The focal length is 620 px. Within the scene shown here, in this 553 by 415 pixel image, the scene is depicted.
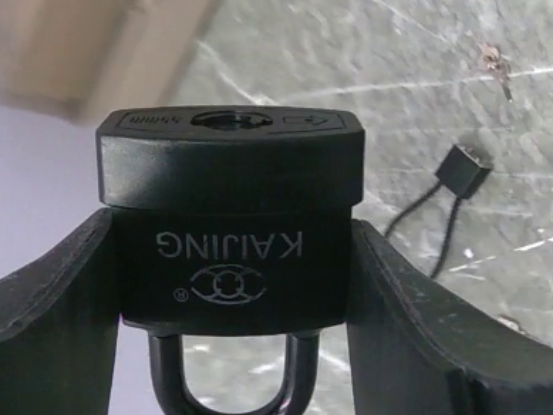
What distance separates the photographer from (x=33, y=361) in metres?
0.085

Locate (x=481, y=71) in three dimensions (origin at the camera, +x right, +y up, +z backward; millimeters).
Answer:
(164, 109, -486)

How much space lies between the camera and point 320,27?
60.3 cm

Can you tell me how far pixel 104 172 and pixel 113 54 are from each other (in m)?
0.588

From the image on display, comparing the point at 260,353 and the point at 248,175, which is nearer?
the point at 248,175

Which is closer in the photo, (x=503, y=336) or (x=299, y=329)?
(x=503, y=336)

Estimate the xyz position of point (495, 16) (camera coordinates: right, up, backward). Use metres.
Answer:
(0.173, 0.151, -0.476)

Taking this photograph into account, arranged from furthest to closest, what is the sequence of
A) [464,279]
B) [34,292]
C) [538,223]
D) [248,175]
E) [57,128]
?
[57,128] > [464,279] > [538,223] > [248,175] > [34,292]

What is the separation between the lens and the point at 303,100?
2.031ft

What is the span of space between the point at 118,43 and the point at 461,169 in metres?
0.400

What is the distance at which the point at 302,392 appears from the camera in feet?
0.512

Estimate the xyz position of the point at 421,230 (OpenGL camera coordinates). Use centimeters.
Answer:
(12.2, -1.9, -52.5)

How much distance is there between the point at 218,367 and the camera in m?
0.711

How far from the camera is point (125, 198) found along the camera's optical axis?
128 mm

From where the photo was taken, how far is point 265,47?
657 millimetres

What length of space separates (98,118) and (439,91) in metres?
0.410

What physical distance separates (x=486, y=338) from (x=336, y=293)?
0.059 m

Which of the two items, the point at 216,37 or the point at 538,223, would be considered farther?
the point at 216,37

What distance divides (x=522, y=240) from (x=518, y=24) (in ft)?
0.542

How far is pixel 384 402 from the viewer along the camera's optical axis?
106 millimetres

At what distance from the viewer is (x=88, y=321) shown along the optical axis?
0.360 ft

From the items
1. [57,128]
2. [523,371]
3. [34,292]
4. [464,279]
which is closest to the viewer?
[523,371]

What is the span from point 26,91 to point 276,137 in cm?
60.9
